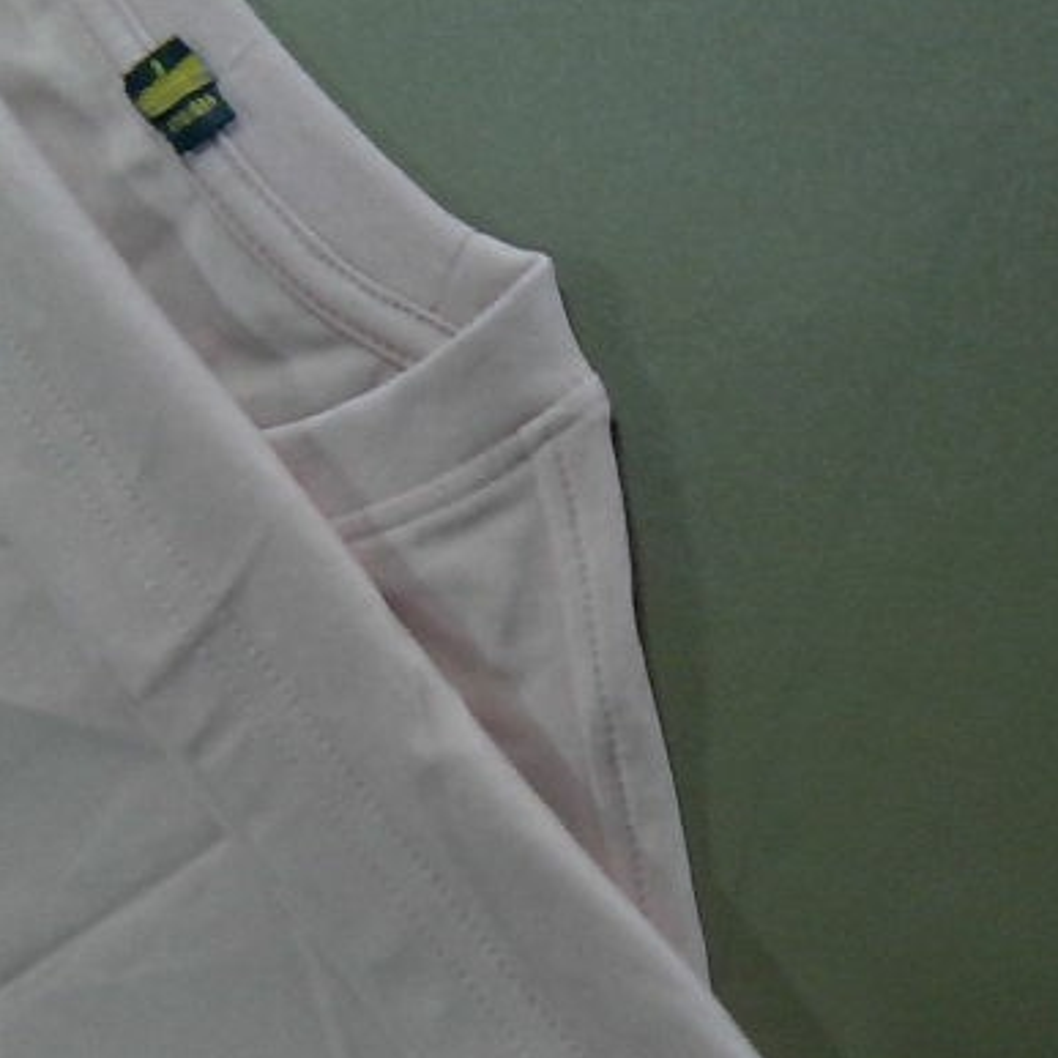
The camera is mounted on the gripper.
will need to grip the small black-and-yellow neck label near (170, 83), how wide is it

1.2 centimetres.

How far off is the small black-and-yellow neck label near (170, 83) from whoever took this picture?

19.7 centimetres.

